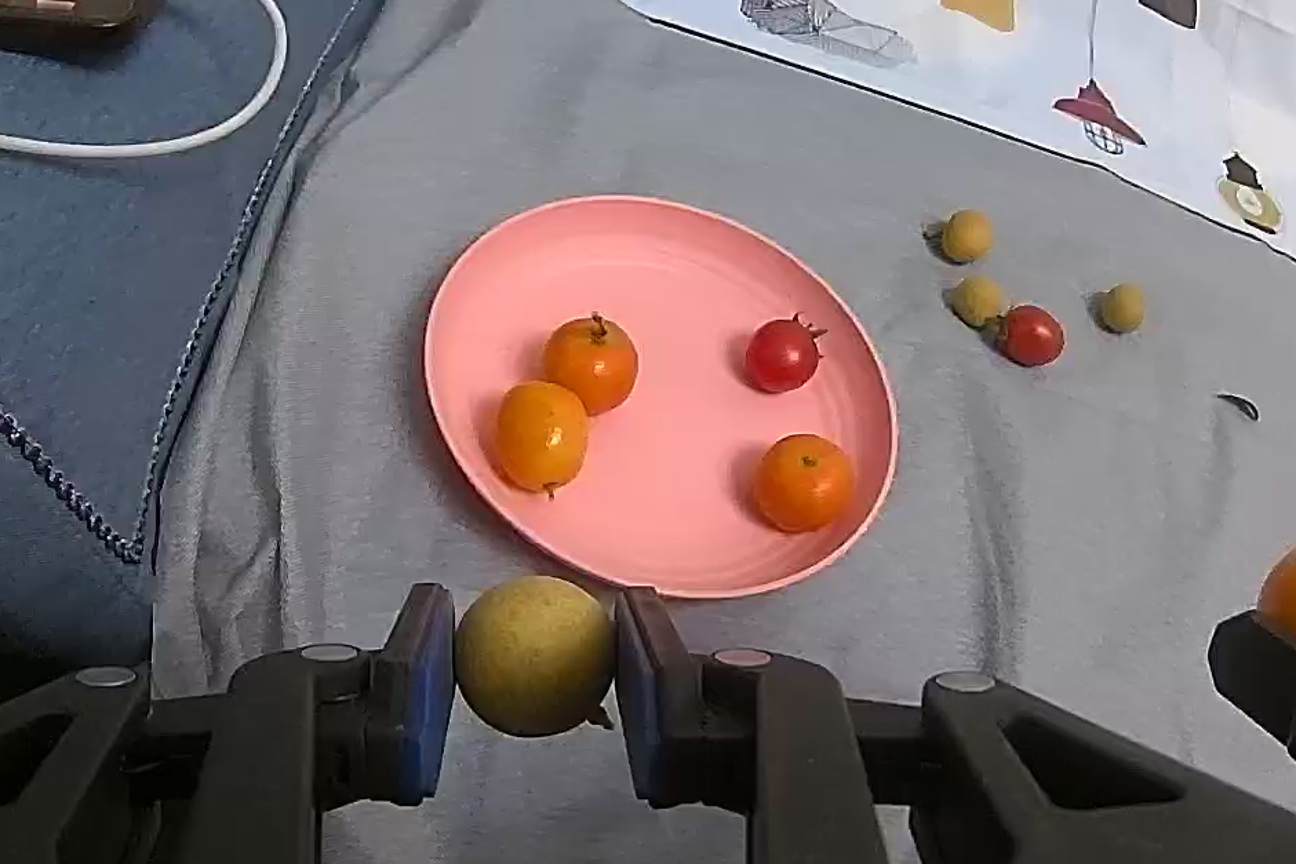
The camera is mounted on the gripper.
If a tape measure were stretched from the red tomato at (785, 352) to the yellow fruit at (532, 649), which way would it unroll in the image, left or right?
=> Left
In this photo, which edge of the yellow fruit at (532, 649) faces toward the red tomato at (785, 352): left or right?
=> Right
